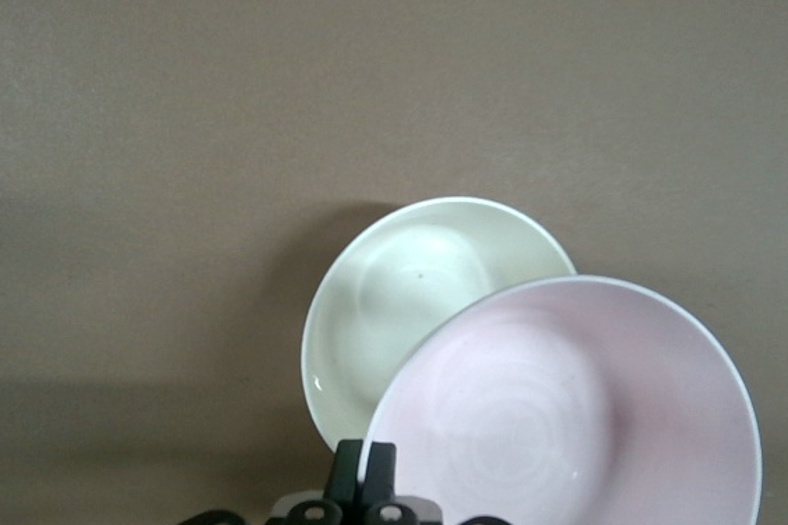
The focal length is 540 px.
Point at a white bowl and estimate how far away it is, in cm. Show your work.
Pixel: (440, 254)
Edge pixels: (303, 381), (518, 213)
Apparent size = sqrt((518 - 303)^2 + (381 - 213)^2) = 273 px
Actual size ≈ 11.1 cm
Depth = focal length * actual size / apparent size = 540 * 11.1 / 273 = 22.0 cm
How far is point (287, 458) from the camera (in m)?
0.236
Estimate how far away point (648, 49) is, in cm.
25.5
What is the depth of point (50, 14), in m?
0.188
